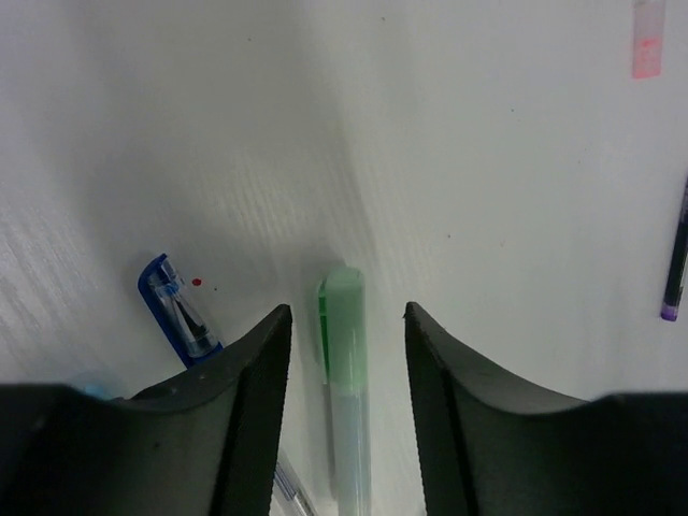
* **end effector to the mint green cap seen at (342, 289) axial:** 1 cm
